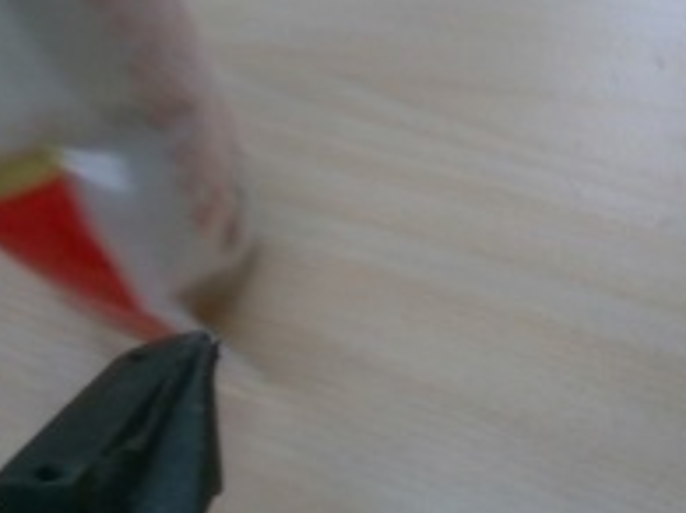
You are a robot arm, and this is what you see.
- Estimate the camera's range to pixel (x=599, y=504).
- Approximately 13.1 cm
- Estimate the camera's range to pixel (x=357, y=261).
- Approximately 18.0 cm
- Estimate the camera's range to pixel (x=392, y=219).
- Approximately 18.7 cm
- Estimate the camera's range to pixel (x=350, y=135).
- Approximately 21.2 cm
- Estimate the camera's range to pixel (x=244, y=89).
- Approximately 23.4 cm
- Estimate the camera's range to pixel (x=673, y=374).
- Approximately 14.6 cm
